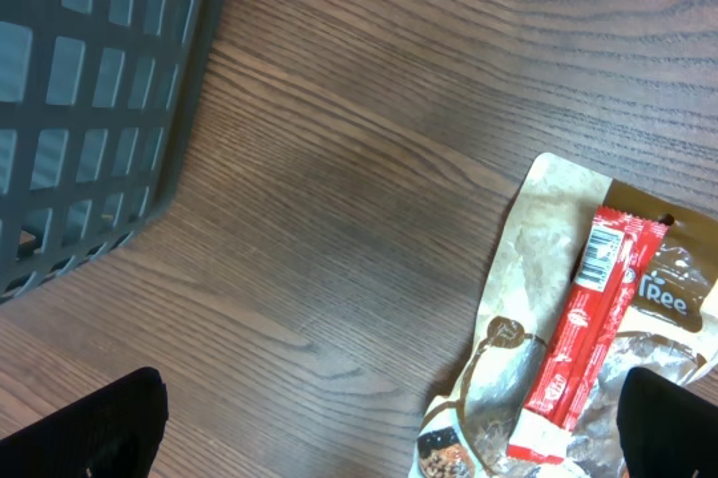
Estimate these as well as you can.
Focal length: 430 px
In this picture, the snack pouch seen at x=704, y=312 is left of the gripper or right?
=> Right
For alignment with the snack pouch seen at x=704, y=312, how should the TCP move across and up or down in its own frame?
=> 173mm to the right; 64mm down
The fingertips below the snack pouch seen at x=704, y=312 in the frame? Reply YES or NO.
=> YES
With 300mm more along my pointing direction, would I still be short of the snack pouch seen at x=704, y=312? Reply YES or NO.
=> NO
